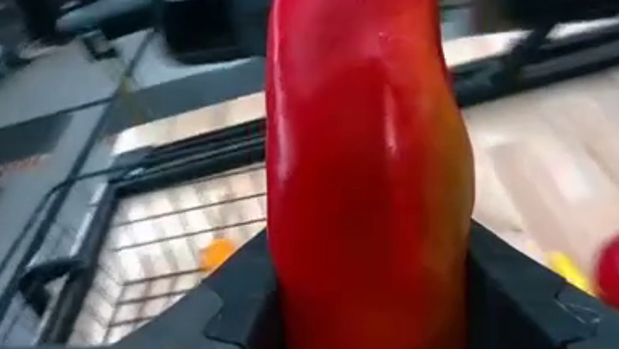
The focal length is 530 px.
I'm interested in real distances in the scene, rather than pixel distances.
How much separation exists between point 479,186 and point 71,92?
309.6 cm

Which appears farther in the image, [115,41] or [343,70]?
[115,41]

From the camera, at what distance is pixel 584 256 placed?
429 millimetres

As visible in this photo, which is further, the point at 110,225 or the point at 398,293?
the point at 110,225

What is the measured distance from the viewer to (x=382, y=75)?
0.241ft

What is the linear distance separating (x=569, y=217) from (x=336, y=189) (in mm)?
452

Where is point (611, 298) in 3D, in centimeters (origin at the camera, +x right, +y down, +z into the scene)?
(21.1, 8.6, 36.3)

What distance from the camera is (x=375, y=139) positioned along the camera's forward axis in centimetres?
7.3

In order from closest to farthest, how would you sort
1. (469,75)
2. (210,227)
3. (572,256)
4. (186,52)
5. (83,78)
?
(186,52), (572,256), (210,227), (469,75), (83,78)

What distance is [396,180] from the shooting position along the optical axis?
74mm

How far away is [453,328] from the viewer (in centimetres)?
8.2

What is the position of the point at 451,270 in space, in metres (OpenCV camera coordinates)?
(0.022, 0.015, 0.080)

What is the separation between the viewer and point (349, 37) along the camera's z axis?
7.4cm

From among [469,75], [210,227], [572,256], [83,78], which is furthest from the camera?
[83,78]

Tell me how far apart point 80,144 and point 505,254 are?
9.467 ft

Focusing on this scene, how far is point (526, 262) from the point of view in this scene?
0.08 metres

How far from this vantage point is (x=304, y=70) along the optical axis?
0.07 metres

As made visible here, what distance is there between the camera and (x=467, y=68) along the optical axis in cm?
65.4

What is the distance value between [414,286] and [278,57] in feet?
0.13

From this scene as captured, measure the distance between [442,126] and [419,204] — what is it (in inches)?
0.47

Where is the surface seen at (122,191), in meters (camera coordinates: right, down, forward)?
(-0.240, 0.021, 0.678)

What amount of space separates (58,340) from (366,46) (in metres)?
0.53

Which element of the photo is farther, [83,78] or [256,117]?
[83,78]
